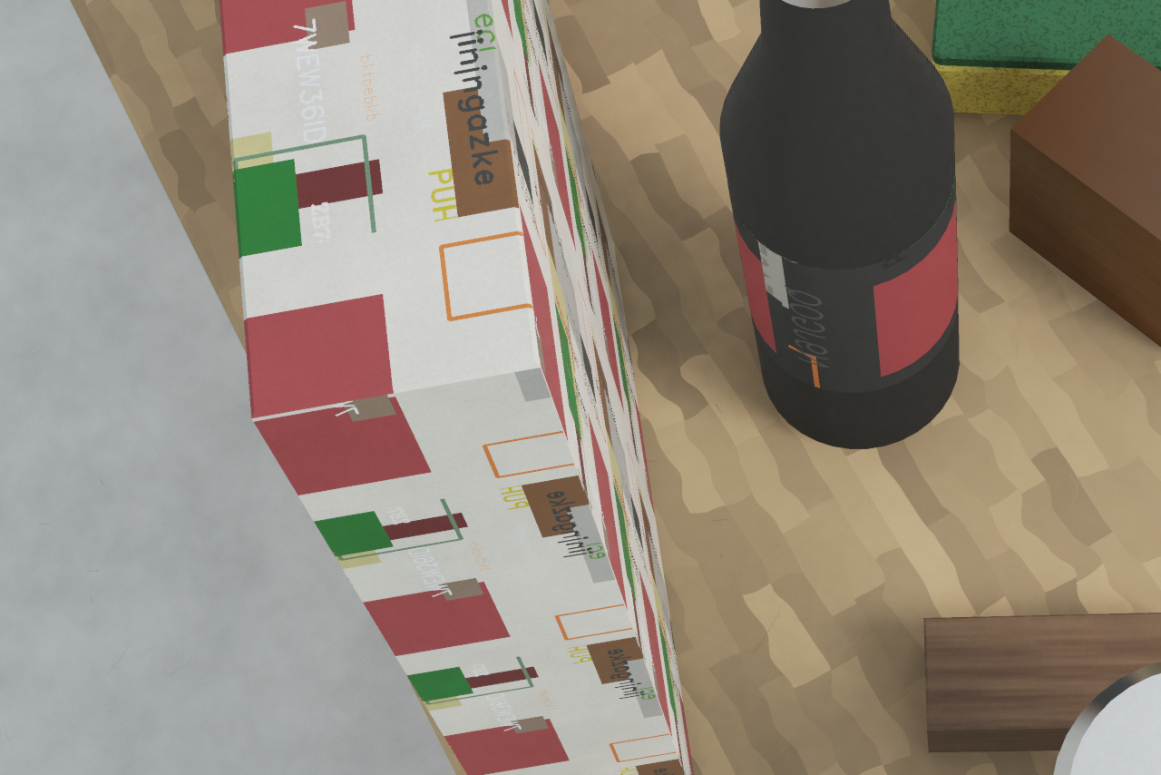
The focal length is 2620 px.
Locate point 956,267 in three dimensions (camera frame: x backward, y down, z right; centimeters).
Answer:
(-72.8, -3.3, 10.5)

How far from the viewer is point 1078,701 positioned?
0.716 meters

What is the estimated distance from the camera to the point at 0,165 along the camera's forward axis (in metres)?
1.621

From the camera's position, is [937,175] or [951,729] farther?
[951,729]

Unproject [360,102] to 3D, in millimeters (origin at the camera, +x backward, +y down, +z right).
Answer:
(-502, -55, -42)

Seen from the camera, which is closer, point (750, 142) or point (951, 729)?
point (750, 142)

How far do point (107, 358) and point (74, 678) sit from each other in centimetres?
19.9

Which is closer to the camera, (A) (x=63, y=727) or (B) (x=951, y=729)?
(B) (x=951, y=729)

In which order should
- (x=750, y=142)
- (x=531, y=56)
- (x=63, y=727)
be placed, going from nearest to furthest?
(x=531, y=56)
(x=750, y=142)
(x=63, y=727)

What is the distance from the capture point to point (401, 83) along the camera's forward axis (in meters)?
0.502

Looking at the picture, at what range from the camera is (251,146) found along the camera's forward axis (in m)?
0.501

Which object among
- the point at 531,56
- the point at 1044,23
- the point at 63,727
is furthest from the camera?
the point at 63,727

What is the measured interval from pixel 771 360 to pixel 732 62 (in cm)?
13.2

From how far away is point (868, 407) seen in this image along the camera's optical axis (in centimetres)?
75.5

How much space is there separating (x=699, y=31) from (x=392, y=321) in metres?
0.392

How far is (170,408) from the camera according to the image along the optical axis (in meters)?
1.531

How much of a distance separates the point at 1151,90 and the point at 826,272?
0.436 feet

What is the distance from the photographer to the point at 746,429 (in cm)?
78.9

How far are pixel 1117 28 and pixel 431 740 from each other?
73.9 centimetres

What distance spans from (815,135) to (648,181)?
0.196 meters

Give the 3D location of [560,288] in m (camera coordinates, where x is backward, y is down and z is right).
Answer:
(-0.556, -0.021, -0.004)

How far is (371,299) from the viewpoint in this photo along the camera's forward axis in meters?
0.483

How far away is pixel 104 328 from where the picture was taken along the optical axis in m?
1.560
